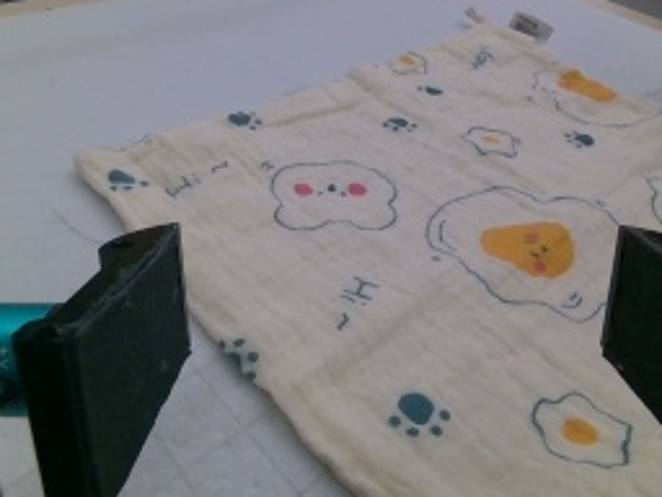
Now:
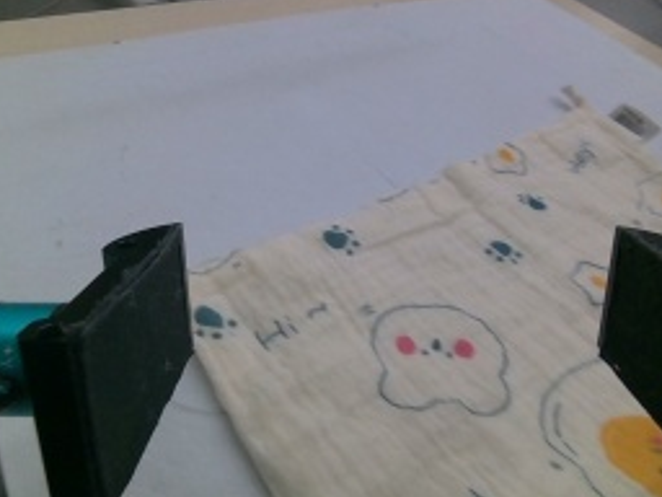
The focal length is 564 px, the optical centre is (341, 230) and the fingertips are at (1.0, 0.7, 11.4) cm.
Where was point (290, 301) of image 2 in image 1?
[196, 162]
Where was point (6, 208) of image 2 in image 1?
out of view
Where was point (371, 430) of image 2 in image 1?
[264, 243]
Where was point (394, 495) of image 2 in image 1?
[283, 283]
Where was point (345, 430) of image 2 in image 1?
[240, 243]
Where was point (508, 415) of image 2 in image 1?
[394, 229]
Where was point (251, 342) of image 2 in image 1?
[160, 193]
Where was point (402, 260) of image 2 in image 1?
[302, 133]
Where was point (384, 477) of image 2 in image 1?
[274, 271]
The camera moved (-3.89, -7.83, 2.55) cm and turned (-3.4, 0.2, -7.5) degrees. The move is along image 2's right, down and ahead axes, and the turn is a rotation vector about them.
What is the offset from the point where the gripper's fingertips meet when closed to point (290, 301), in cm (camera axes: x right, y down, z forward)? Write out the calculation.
Match in image 1: (196, 162)
Lens distortion: small
Corrected for the turn = (196, 162) rotated by (3.4, -0.2, 7.5) degrees = (205, 109)
Shift in y = 109 − 301 = -192 px
Pixels from centre = 109 − 230 = -121 px
Depth = (focal length × move down − pixels from centre × move ahead) / shift = (564 × (-7.83) − (-121) × 2.55) / (-192) = (-4416.12 − (-308.55)) / (-192) = -4107.57 / (-192) = 21.4 cm
Right of the camera = (x − centre x) × depth / focal length = (290 − 341) × 21.4 / 564 = -1.9 cm
Down from the camera = (y − centre y) × depth / focal length = (301 − 230) × 21.4 / 564 = 2.7 cm
Offset = (right, down, depth) − fingertips = (-1.9, 2.7, 21.4) − (1.0, 0.7, 11.4) = (-2.9, 2.0, 10.0) cm
Between the fingers? no
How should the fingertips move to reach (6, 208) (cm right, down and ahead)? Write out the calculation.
Match in image 1: out of view, so can't triangulate
Depth ≈ 22.0 cm
Right of the camera = (x − centre x) × depth / focal length = (6 − 341) × 22.0 / 564 = -13.1 cm
Down from the camera = (y − centre y) × depth / focal length = (208 − 230) × 22.0 / 564 = -0.9 cm
Offset = (right, down, depth) − fingertips = (-13.1, -0.9, 22.0) − (1.0, 0.7, 11.4) = (-14.1, -1.6, 10.6) cm
Between the fingers? no
